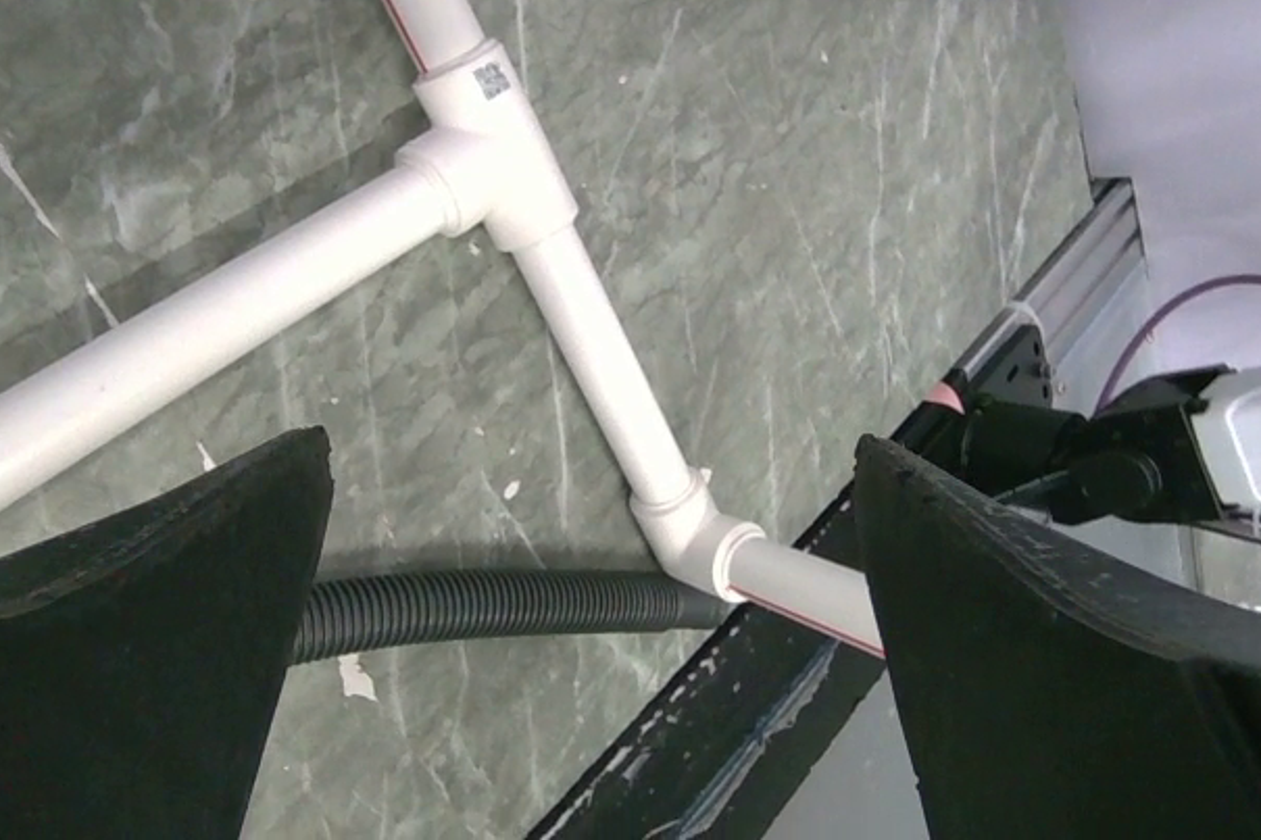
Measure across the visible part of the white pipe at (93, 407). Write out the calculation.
Real size ~ 2.5 cm
Edges: (64, 356), (112, 439)
Size in pixels = sqrt((112 - 64)**2 + (439 - 356)**2) = 96 px
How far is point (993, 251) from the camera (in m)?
0.579
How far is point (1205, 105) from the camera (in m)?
0.638
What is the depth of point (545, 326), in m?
0.356
